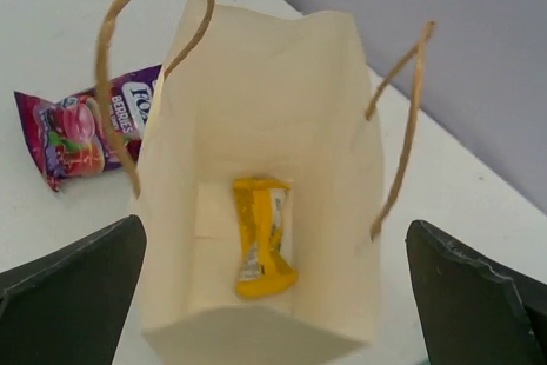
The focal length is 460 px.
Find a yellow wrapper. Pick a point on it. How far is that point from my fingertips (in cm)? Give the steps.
Where the fingertips would meet: at (274, 230), depth: about 14.9 cm
Yellow wrapper: at (262, 237), depth: about 49.3 cm
Ahead = object depth - fingertip depth = 49.3 - 14.9 = 34.4 cm
Right of the fingertips: about -2.7 cm
Down from the fingertips: about 4.6 cm
Straight-line distance = sqrt(ahead^2 + right^2 + down^2) = sqrt(34.4^2 + (-2.7)^2 + 4.6^2) = 34.8 cm
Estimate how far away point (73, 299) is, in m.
0.10
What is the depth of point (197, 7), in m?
0.29
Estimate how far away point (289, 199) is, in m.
0.52
